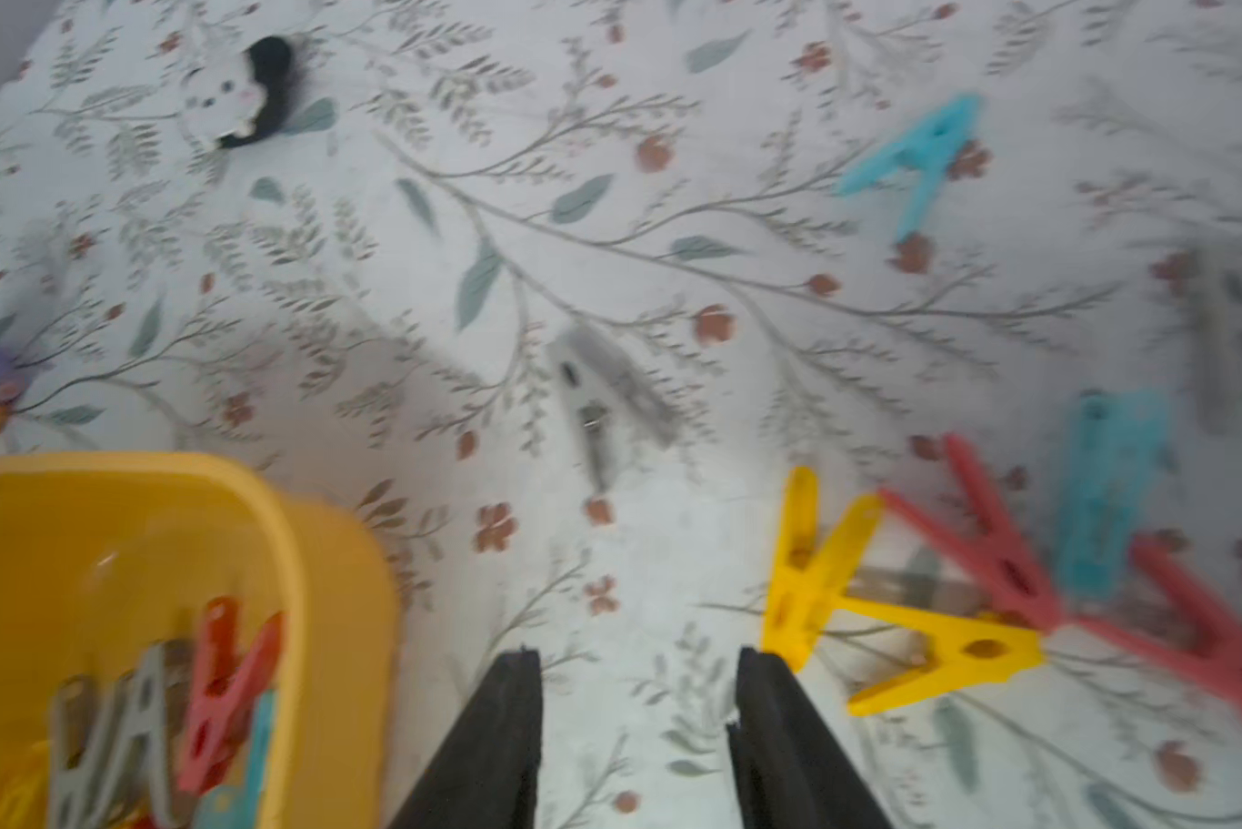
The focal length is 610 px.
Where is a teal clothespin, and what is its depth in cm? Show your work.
Location: (1112, 439)
Endpoints: (1097, 601), (1122, 394)
Span in pixels = √((1122 − 1097)² + (601 − 394)²) = 209 px
Real span ≈ 6.1 cm
Depth = focal length × real span / span in pixels = 610 × 6.1 / 209 = 17.8 cm
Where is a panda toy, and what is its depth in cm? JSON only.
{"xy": [239, 86], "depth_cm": 28.1}
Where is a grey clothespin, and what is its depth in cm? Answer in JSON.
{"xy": [603, 386], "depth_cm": 22.9}
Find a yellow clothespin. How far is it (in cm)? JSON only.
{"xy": [979, 652], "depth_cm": 17.4}
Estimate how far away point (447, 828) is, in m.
0.063
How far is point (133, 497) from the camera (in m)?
0.222
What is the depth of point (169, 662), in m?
0.220
